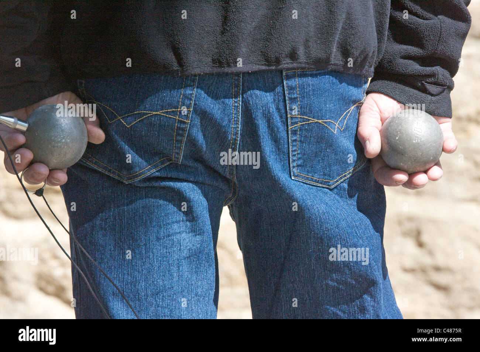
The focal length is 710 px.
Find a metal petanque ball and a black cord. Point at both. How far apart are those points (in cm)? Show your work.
Metal petanque ball: at (55, 137), depth ≈ 79.7 cm
Black cord: at (89, 257), depth ≈ 82.4 cm
Gap in the image plane ≈ 14.1 cm
Depth gap = 82.4 - 79.7 = 2.7 cm
Straight-line distance = √(gap in the image plane² + depth gap²) = √(14.1² + 2.7²) = 14.4 cm
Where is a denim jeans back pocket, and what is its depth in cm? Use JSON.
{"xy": [139, 122], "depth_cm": 80.1}
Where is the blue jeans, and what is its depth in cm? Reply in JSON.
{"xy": [244, 173], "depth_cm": 82.2}
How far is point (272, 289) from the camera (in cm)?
87.3
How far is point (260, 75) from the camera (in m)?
0.80
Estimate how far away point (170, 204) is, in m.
0.82
